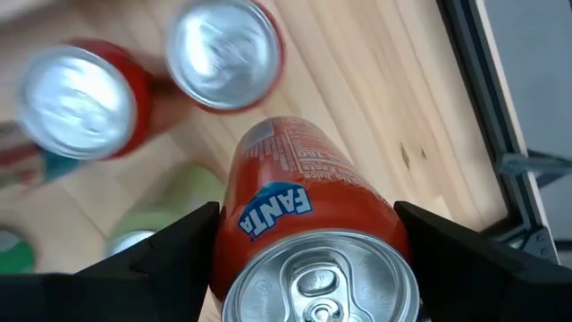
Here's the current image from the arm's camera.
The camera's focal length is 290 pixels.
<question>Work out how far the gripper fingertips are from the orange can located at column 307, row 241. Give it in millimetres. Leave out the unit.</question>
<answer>39</answer>
